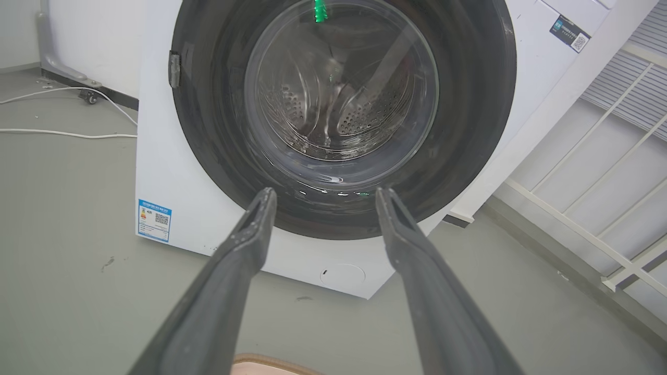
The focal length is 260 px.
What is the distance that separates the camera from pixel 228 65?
375 mm

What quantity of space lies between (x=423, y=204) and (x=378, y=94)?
21.2 centimetres

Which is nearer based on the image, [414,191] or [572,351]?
[414,191]

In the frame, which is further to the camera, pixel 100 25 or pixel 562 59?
pixel 100 25

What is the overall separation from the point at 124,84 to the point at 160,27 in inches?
33.63

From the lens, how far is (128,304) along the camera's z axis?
0.50 metres

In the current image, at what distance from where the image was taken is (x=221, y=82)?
1.261 ft

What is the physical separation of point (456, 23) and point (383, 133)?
204 mm

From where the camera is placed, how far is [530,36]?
1.194 feet

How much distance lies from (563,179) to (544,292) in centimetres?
74.2

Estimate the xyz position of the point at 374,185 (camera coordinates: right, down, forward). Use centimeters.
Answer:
(7.8, 1.1, 47.1)

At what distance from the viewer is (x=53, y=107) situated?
33.84 inches

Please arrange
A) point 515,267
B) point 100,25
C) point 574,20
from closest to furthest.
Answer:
1. point 574,20
2. point 100,25
3. point 515,267

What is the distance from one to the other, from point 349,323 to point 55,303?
0.62m

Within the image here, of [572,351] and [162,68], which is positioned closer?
[162,68]

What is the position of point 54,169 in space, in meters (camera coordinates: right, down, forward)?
(-0.768, -0.028, 0.667)

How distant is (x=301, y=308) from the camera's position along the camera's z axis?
2.087 ft

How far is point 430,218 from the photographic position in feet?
1.76

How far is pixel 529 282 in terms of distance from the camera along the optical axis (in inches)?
45.62

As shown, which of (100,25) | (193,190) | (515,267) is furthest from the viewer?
(515,267)

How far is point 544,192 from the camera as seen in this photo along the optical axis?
154.7 cm

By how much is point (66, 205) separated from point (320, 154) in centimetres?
65.0

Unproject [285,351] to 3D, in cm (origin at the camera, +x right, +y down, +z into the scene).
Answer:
(-10.0, 37.2, 54.2)
